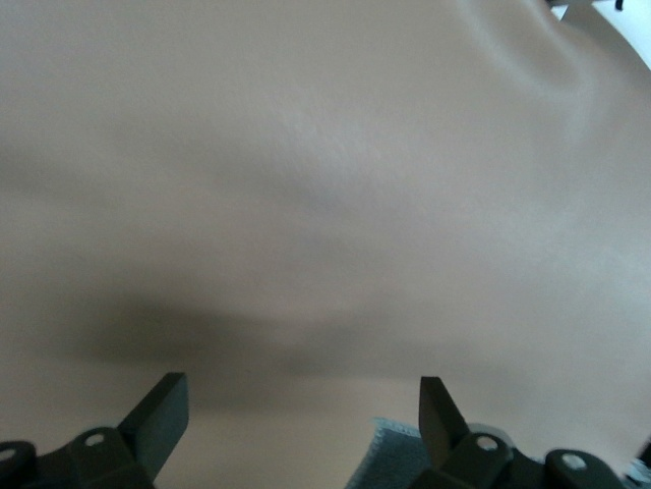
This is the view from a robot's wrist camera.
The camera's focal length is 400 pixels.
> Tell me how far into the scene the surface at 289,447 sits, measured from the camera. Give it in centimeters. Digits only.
48.2
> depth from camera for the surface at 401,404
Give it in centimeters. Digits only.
55.5
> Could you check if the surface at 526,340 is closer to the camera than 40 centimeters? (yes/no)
no
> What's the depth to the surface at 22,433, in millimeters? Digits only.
328
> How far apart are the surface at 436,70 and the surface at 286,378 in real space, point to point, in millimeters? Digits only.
355
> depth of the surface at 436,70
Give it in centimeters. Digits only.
37.8
